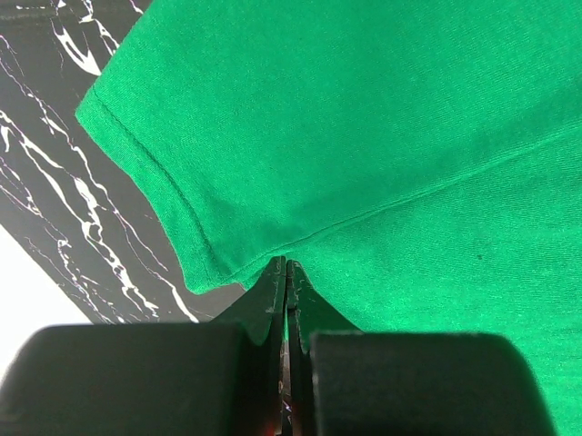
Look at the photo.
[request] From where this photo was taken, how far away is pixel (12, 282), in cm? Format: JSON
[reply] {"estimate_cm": 34.3}
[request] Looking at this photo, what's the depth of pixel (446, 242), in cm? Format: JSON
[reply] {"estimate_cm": 13.6}
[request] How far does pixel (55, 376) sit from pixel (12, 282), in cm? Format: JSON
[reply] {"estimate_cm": 40.5}
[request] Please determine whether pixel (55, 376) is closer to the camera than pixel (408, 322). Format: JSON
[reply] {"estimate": true}
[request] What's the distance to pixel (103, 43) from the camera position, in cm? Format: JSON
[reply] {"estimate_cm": 15.3}
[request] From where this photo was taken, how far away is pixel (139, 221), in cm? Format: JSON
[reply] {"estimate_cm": 21.3}
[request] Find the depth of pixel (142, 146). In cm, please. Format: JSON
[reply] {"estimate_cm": 16.1}
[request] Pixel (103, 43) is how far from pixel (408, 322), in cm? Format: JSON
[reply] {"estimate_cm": 18.7}
